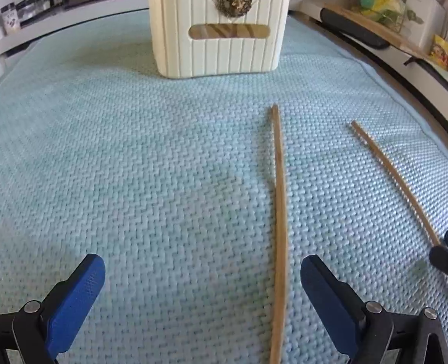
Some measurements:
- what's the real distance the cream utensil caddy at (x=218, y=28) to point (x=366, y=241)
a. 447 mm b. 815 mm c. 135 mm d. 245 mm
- d. 245 mm
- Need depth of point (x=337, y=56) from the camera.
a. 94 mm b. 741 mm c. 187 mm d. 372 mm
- d. 372 mm
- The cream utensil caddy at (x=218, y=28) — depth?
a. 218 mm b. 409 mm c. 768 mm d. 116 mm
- a. 218 mm
